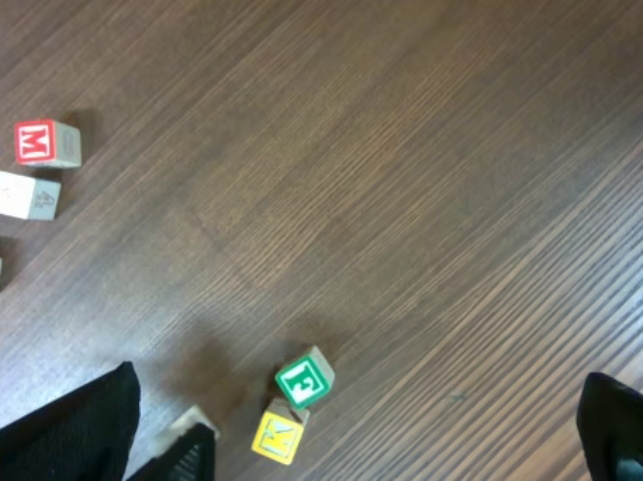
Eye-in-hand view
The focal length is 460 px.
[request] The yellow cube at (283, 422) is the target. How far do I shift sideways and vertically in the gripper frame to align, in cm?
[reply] left 5.3, down 18.3
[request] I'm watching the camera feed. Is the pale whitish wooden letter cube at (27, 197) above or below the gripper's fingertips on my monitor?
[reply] above
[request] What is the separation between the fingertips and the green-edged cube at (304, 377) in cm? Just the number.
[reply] 23.4
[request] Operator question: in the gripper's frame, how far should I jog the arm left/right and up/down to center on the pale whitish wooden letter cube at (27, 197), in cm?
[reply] left 24.6, down 4.7
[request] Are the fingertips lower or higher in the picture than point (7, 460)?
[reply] higher
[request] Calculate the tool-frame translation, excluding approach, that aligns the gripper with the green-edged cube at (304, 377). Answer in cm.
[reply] left 3.8, down 15.5
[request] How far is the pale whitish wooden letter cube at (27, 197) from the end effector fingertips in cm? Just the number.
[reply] 34.5
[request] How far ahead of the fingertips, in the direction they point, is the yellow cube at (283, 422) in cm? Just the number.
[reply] 15.8
